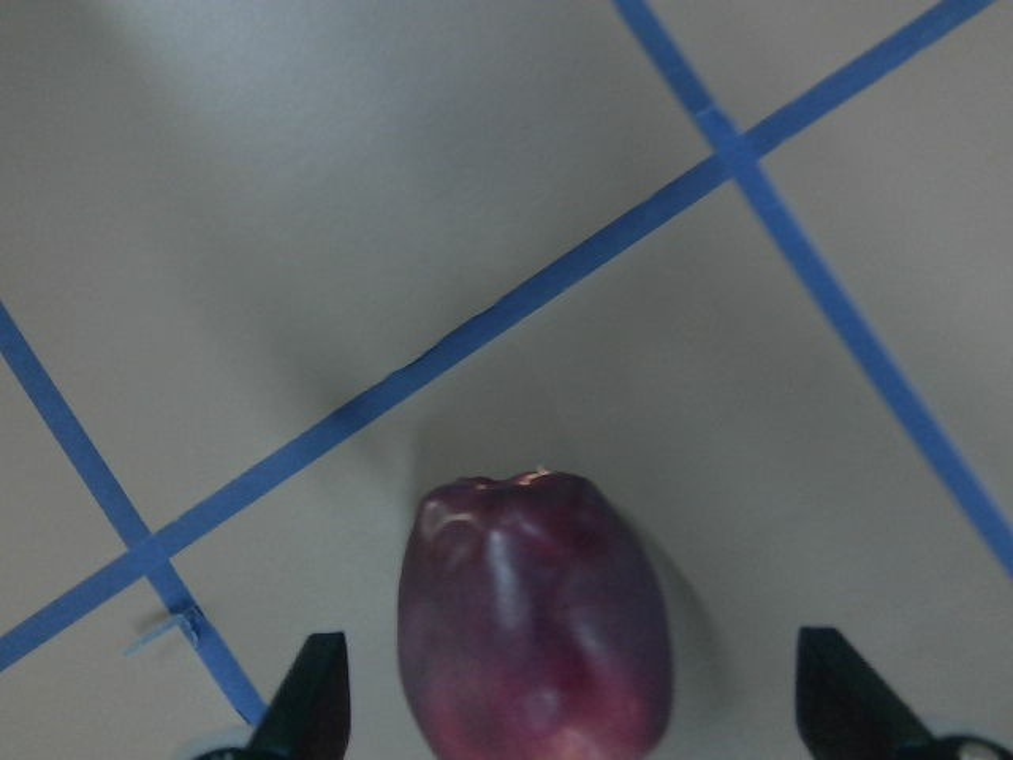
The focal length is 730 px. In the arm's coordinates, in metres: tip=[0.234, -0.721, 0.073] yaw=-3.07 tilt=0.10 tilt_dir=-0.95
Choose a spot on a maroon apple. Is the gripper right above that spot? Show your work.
Maroon apple: at (535, 653)
Where the gripper would land: (564, 589)
Offset right in the image ≈ -0.008 m
Offset up in the image ≈ -0.016 m
Image right, in the arm's axes = (cos(yaw), sin(yaw)) = (cos(-3.07), sin(-3.07)) = (-0.997, -0.072)
Image up, in the arm's axes = (-sin(yaw), cos(yaw)) = (0.072, -0.997)
Move = offset right × image right + offset up × image up = -0.008 × (-0.997, -0.072) + (-0.016) × (0.072, -0.997) = (0.007, 0.017) m
New position = tip + move = (0.234, -0.721) + (0.007, 0.017) = (0.241, -0.704) m
Length of the move = √(0.007² + 0.017²) = 0.018 m
Lined up (within 0.02 m)? 0.018 < 0.02, so yes
